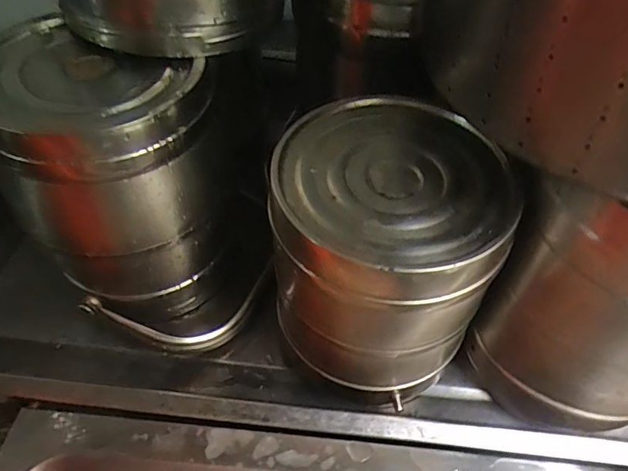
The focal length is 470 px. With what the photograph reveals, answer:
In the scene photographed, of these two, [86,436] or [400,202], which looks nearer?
[400,202]

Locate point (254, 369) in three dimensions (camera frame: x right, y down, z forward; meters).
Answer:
(-0.044, 0.100, 0.357)

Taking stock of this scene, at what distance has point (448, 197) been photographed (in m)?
0.240

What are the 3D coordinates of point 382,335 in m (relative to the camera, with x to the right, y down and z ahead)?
(0.037, 0.053, 0.250)

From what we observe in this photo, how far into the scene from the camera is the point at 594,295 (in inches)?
9.99

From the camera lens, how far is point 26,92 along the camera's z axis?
264mm

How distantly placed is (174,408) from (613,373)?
0.845 feet

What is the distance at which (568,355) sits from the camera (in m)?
0.285

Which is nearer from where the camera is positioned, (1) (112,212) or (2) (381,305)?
(2) (381,305)

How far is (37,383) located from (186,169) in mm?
162

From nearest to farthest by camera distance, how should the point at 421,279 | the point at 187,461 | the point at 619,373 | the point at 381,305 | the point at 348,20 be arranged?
the point at 421,279 → the point at 381,305 → the point at 619,373 → the point at 348,20 → the point at 187,461

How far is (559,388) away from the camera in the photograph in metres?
0.300

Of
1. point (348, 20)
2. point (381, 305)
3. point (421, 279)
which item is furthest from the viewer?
point (348, 20)

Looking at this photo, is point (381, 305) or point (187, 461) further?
point (187, 461)

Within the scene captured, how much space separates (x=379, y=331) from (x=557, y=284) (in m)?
0.106

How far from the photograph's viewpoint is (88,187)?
26.4 cm

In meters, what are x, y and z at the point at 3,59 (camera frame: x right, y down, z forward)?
(-0.173, -0.098, 0.269)

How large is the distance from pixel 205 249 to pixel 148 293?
0.171 feet

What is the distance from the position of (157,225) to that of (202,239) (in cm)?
4.1

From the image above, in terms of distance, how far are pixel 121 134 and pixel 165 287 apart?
13.0 centimetres

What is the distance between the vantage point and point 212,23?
0.893ft

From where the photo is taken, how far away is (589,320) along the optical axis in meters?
0.264

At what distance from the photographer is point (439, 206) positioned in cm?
23.6
